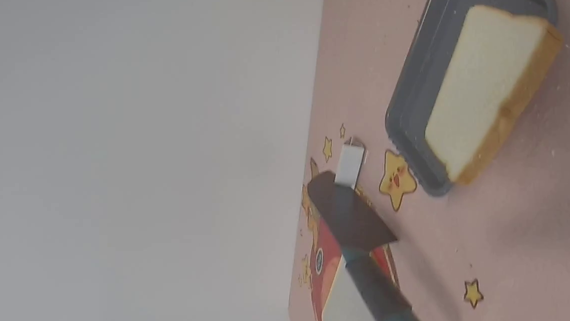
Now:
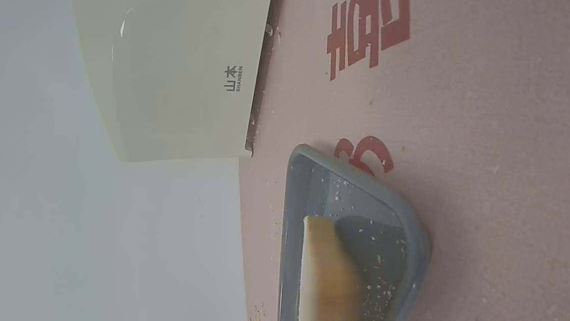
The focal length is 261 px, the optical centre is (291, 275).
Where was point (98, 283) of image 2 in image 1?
[162, 108]
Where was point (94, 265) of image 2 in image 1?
[161, 89]
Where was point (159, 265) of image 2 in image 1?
[228, 92]
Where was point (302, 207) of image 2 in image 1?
[433, 6]
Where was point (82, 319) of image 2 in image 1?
[140, 148]
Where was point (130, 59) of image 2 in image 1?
out of view
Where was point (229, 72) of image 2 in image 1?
out of view
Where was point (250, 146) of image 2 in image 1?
out of view
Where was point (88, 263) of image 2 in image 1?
[155, 87]
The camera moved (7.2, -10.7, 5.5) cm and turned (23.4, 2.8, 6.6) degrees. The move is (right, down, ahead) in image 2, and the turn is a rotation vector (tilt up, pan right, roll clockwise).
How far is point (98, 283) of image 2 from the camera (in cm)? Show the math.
In image 1: (162, 108)
Lens distortion: too large to triangulate
Estimated depth ~ 40.4 cm
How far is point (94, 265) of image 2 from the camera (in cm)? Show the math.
In image 1: (161, 89)
Lens distortion: too large to triangulate
Estimated depth ~ 39.0 cm
